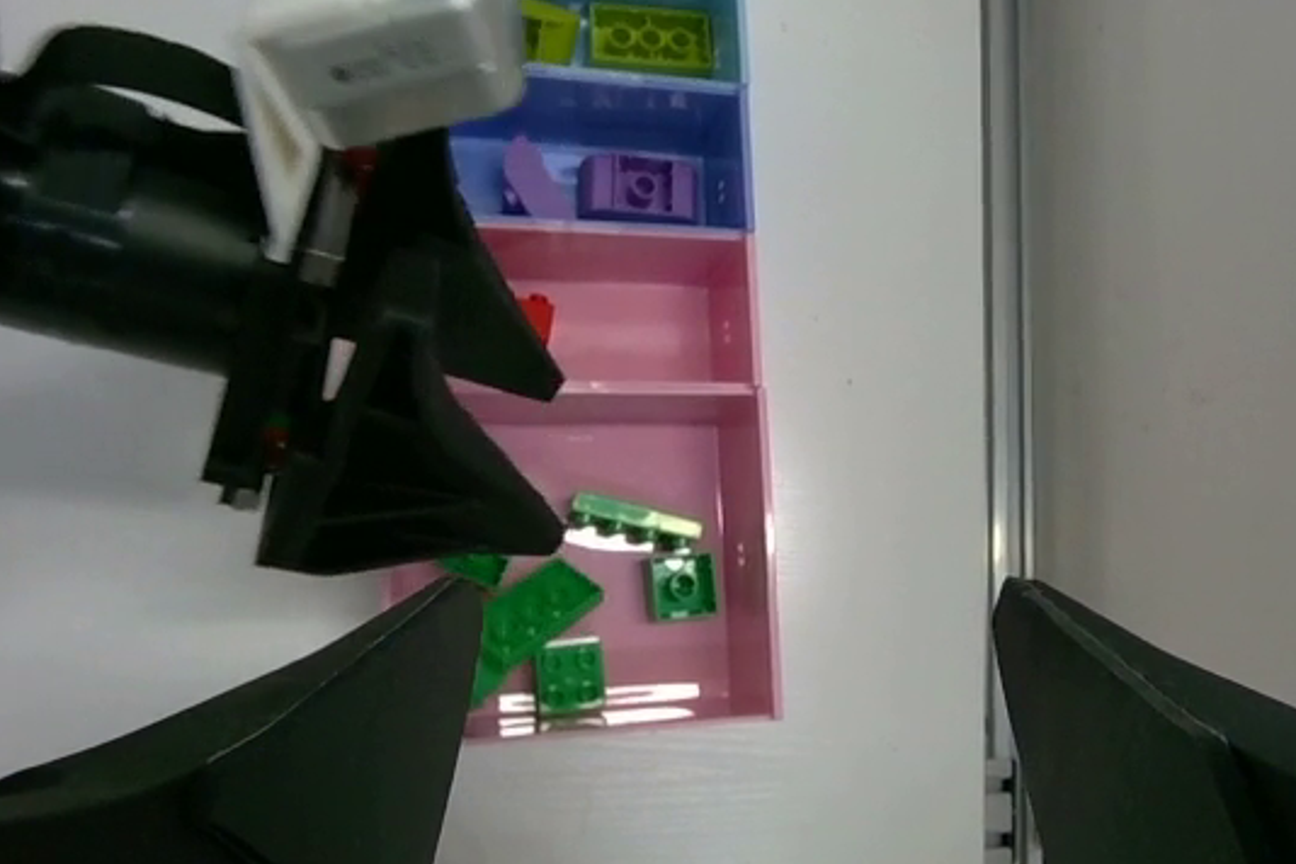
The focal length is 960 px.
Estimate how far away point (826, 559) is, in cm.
51.4
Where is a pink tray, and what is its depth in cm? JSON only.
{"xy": [656, 423], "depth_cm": 49.5}
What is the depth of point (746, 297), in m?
0.45
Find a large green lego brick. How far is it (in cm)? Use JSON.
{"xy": [549, 600], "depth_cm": 44.7}
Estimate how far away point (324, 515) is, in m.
0.25
